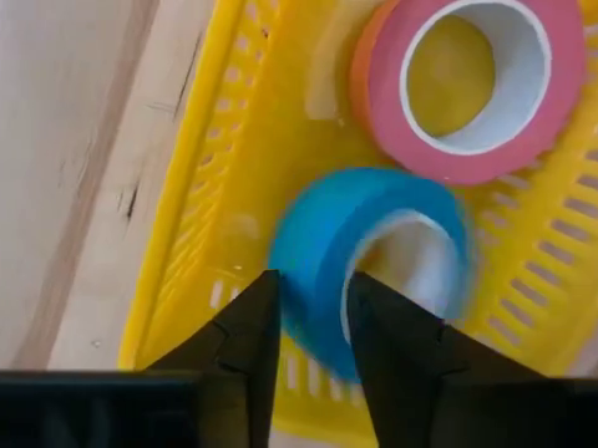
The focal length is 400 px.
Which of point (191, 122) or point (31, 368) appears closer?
point (191, 122)

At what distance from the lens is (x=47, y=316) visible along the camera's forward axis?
15.4 cm

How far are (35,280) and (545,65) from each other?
18.5 centimetres

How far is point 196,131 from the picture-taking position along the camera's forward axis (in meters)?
0.08

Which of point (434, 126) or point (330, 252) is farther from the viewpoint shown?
point (434, 126)

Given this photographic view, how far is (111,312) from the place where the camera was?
6.16 inches

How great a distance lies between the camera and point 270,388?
8.3 cm

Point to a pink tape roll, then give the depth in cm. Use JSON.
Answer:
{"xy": [475, 81], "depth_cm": 13.6}

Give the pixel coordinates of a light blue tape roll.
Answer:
[376,269]

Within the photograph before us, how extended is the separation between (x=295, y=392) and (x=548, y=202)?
9.4 centimetres

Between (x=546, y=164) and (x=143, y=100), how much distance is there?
13.1 centimetres

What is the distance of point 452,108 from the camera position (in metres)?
0.14

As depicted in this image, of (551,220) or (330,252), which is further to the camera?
(551,220)

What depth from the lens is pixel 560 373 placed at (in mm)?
111

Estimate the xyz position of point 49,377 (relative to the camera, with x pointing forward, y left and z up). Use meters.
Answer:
(0.034, 0.022, -0.014)

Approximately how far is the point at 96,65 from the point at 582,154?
5.91 inches

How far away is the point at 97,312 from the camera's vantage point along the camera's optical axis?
156 mm

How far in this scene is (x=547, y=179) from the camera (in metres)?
0.13

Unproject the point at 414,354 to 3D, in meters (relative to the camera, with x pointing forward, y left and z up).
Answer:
(0.067, -0.019, -0.021)
